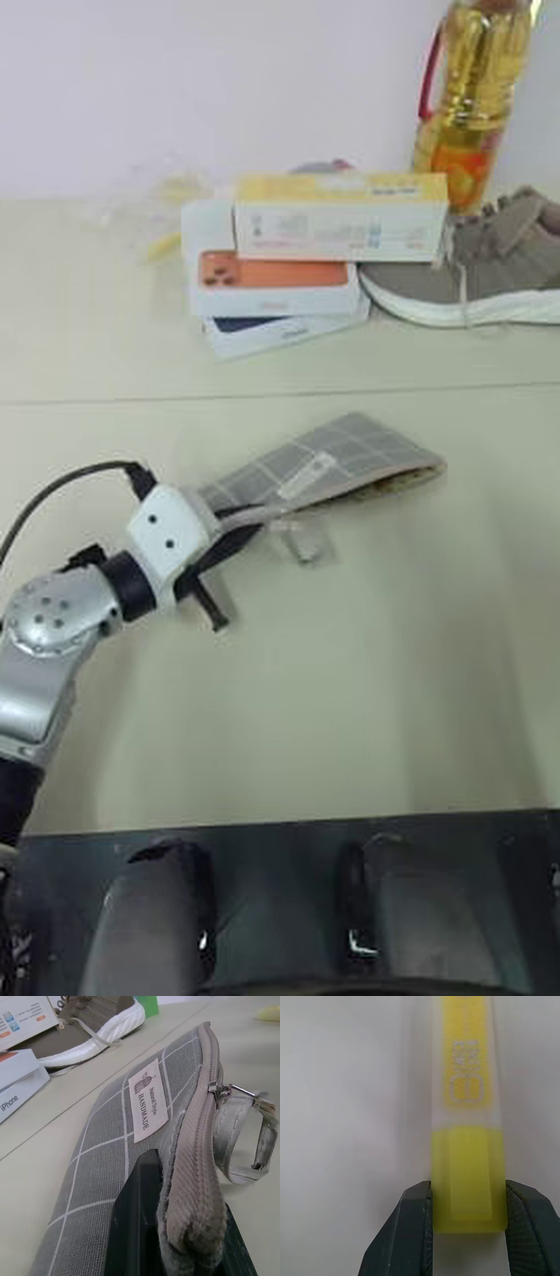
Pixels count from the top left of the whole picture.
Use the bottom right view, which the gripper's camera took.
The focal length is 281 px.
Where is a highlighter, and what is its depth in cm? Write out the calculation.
Location: (468, 1137)
Endpoints: (432, 1116), (500, 1113)
Size in pixels = √((500 − 432)² + (1116 − 1113)²) = 68 px
Actual size ≈ 2.2 cm
Depth = focal length × actual size ÷ size in pixels = 281 × 2.2 ÷ 68 = 9.1 cm
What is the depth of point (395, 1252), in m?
0.06
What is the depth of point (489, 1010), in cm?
9.9
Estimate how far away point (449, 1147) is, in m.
0.09
